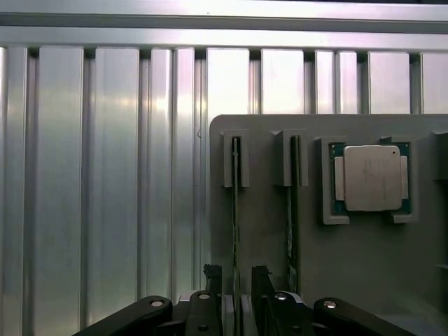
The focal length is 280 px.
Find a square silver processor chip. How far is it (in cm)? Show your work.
Location: (372, 167)
Edges: (372, 145), (372, 211)
Span in pixels = 211 - 145 = 66 px
Real span ≈ 4.3 cm
Distance from the camera = focal length · real span / span in pixels = 280 · 4.3 / 66 = 18.2 cm
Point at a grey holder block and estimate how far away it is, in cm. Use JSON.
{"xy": [330, 218], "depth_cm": 18.0}
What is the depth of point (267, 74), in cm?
20.0
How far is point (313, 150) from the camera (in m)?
0.19
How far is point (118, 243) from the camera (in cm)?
19.4
